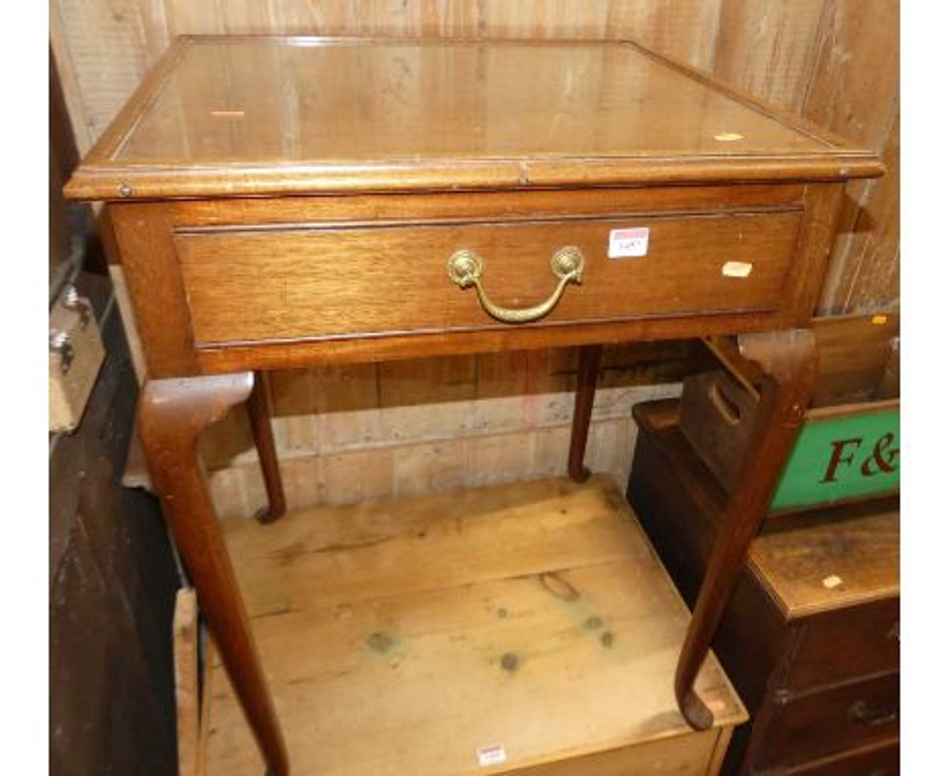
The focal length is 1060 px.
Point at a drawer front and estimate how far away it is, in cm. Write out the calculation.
Position in the image: (511, 273)
Edges: (187, 285), (791, 261)
Apparent size = √((791 - 187)² + (285 - 261)²) = 604 px
Actual size ≈ 44.4 cm
Depth = focal length · actual size / apparent size = 1060 · 44.4 / 604 = 77.9 cm
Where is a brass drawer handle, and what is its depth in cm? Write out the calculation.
Position in the image: (559, 267)
Edges: (456, 283), (580, 281)
Apparent size = √((580 - 456)² + (283 - 281)²) = 124 px
Actual size ≈ 9.1 cm
Depth = focal length · actual size / apparent size = 1060 · 9.1 / 124 = 77.8 cm
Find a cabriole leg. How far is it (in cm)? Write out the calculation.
Position in the image: (748, 496)
Edges: (683, 716), (797, 330)
Apparent size = √((797 - 683)² + (716 - 330)²) = 402 px
Actual size ≈ 35.3 cm
Depth = focal length · actual size / apparent size = 1060 · 35.3 / 402 = 93.1 cm
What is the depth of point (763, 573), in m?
1.110
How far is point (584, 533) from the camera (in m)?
1.321
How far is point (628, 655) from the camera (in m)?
1.159
